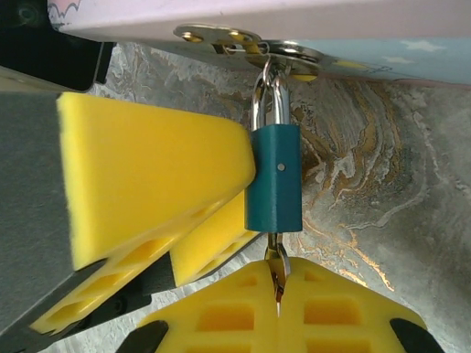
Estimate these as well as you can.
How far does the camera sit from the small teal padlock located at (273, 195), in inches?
Around 3.3 in.
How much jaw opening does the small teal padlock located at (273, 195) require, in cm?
Around 1.1 cm across.
